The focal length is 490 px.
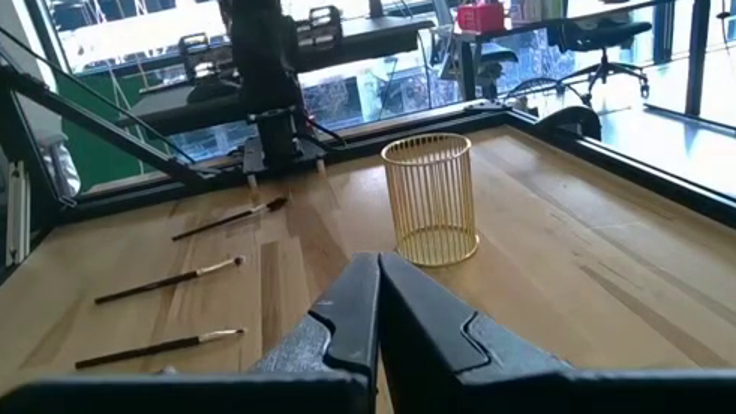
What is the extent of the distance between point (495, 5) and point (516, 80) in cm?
110.7

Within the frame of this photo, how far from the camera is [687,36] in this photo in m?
3.534

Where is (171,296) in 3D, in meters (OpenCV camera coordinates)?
(-0.191, 0.087, 0.466)

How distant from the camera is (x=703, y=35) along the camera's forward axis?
293.2 cm

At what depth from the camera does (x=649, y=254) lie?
417mm

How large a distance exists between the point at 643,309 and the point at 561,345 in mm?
70

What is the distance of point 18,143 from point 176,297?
15.11 inches

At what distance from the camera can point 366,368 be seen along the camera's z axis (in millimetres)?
61

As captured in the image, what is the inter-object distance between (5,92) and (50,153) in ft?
0.385

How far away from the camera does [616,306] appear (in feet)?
1.198

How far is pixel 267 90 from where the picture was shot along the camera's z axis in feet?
2.240

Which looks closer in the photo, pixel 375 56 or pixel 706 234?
pixel 706 234

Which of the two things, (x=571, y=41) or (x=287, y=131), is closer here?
(x=287, y=131)

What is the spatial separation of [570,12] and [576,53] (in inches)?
44.60

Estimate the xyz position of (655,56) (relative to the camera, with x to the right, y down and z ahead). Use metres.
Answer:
(2.115, -1.116, 3.700)

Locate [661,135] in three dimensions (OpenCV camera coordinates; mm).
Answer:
(1709, -419, 2952)

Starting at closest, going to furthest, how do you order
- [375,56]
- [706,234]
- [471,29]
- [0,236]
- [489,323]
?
[489,323]
[706,234]
[0,236]
[375,56]
[471,29]

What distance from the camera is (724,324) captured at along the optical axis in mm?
335

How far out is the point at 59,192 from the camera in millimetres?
697

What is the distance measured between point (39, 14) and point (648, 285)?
3326 mm

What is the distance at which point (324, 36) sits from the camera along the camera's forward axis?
559mm

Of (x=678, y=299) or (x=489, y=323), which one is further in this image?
(x=678, y=299)

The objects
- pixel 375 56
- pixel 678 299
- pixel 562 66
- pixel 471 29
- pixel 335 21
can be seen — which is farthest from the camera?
pixel 562 66
